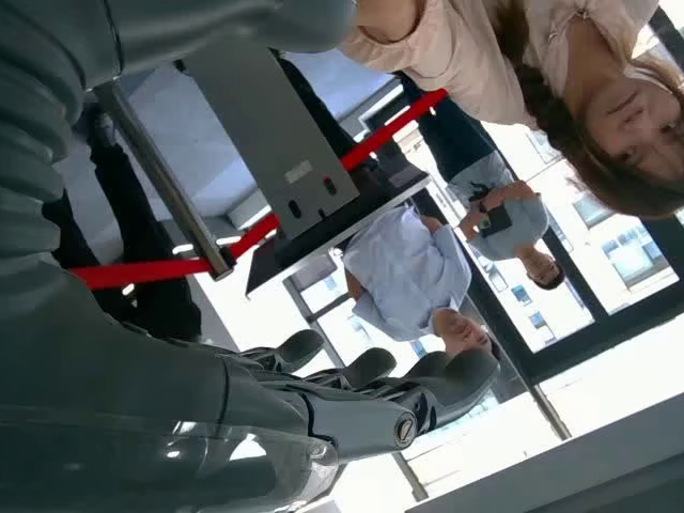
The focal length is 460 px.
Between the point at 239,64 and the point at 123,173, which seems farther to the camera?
the point at 123,173

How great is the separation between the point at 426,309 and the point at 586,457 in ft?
5.995

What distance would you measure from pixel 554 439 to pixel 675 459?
0.746 metres

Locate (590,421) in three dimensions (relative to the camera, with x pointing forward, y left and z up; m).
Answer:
(3.080, -1.730, -1.150)

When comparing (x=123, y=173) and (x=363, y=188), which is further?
(x=123, y=173)

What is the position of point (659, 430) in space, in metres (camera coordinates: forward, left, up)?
(2.603, -1.893, -1.035)

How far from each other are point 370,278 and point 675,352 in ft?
7.709

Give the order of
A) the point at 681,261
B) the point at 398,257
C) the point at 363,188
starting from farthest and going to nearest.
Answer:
the point at 681,261
the point at 398,257
the point at 363,188

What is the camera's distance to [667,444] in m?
2.588

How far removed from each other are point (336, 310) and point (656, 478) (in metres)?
2.280

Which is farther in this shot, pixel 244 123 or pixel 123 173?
pixel 123 173

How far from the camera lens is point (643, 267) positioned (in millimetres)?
2931

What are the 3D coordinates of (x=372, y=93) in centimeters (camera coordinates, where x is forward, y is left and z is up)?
(328.8, -22.1, 116.3)

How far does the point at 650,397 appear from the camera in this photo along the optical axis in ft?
9.595

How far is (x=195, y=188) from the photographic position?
9.406 feet

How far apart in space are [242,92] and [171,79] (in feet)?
2.861

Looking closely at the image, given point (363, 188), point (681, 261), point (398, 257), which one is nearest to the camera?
point (363, 188)

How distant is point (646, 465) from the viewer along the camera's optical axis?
2639 millimetres

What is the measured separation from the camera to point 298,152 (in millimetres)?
1117

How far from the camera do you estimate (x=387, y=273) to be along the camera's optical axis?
1.860 meters

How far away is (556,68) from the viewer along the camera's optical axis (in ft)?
2.447

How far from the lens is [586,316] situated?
3.087m

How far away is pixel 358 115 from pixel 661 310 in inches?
95.78
